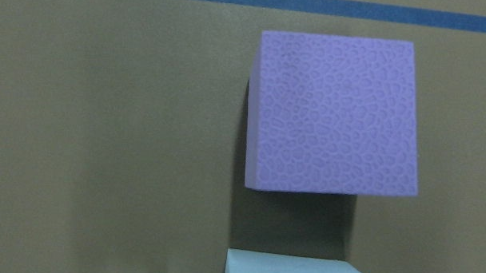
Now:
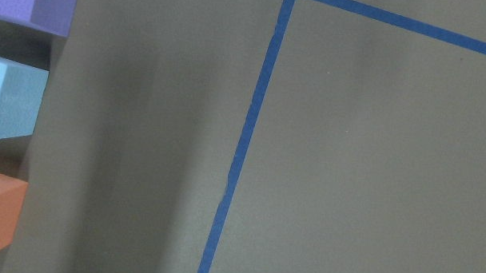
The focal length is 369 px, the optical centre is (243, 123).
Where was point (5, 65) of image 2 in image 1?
out of view
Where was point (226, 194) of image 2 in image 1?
out of view
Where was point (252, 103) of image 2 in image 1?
out of view
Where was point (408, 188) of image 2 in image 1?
out of view
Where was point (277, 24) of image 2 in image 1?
out of view
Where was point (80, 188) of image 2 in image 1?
out of view
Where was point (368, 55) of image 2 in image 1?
out of view
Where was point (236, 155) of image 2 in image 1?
out of view
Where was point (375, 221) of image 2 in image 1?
out of view
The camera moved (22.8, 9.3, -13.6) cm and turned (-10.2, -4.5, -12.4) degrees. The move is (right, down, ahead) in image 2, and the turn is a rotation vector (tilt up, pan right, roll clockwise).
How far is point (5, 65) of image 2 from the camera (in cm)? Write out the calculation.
Match in image 1: out of view, so can't triangulate
Depth ≈ 27.2 cm
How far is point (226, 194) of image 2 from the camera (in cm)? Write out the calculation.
Match in image 1: out of view, so can't triangulate
Depth ≈ 33.9 cm
